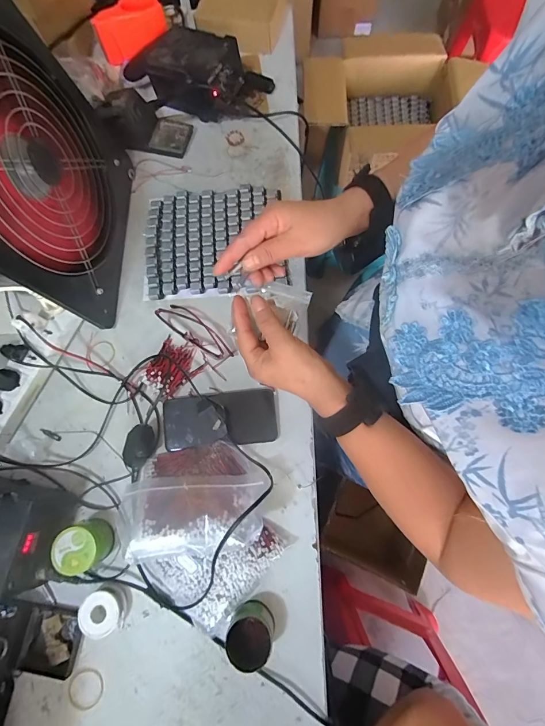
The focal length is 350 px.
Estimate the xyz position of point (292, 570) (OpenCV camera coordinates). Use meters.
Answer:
(0.027, 0.284, 0.482)

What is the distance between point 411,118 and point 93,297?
3.211ft

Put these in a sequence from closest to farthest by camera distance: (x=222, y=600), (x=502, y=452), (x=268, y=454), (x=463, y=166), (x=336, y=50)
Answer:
(x=502, y=452), (x=463, y=166), (x=222, y=600), (x=268, y=454), (x=336, y=50)

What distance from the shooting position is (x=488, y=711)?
3.427 feet

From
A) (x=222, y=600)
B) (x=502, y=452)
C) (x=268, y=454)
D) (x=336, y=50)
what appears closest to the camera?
(x=502, y=452)

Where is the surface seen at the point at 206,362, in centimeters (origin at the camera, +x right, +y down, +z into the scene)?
(-10.5, -0.1, 56.3)

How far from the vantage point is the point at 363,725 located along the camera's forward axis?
20.45 inches

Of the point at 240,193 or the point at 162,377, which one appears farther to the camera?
the point at 240,193

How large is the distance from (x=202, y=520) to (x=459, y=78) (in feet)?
4.031

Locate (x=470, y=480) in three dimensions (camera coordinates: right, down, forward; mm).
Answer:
(103, 61, 184)

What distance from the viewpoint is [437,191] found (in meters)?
0.230

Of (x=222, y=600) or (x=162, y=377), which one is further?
(x=162, y=377)

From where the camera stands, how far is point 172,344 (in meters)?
0.577

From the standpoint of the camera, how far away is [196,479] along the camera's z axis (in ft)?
1.473

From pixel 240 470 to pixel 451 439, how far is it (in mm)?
343

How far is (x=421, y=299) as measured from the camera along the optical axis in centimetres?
23.0

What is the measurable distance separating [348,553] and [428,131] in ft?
3.541

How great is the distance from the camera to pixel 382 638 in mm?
1045

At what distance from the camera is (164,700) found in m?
0.447

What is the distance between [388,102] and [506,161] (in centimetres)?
99.3

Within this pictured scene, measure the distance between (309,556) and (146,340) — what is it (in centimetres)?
41.0

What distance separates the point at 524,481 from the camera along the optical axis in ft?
0.536

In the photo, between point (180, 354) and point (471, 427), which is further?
point (180, 354)
